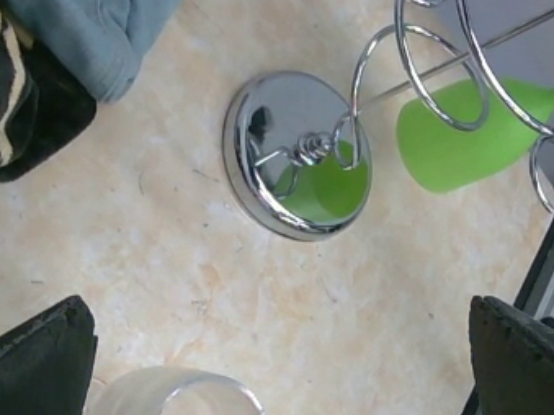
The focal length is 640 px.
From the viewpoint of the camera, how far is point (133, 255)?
1.464 ft

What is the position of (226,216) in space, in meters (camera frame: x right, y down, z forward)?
(-0.040, 0.007, 0.499)

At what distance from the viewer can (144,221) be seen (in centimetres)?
45.8

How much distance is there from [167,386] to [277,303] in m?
0.253

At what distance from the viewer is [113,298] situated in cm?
43.1

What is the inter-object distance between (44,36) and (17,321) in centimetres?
17.8

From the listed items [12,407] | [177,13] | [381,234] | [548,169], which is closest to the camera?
[12,407]

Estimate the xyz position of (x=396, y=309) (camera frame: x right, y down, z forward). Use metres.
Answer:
(0.109, 0.093, 0.580)

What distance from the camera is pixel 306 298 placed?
52.4 cm

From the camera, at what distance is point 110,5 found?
448 mm

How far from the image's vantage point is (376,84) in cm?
63.6

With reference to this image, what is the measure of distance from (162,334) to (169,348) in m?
0.011

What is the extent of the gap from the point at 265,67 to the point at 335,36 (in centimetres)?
10.0

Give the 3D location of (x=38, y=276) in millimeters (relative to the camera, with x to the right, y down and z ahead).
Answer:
(-152, 44, 405)

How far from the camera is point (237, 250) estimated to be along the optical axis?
1.632 feet

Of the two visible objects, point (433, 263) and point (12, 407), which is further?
point (433, 263)

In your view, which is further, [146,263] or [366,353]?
[366,353]

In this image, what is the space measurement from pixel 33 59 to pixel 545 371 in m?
0.388

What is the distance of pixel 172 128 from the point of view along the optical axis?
489 millimetres

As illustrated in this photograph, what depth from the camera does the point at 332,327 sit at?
53.3 centimetres

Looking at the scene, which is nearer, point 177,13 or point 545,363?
point 545,363

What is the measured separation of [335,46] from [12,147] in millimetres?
351

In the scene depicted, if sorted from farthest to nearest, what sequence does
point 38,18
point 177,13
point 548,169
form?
point 548,169 → point 177,13 → point 38,18
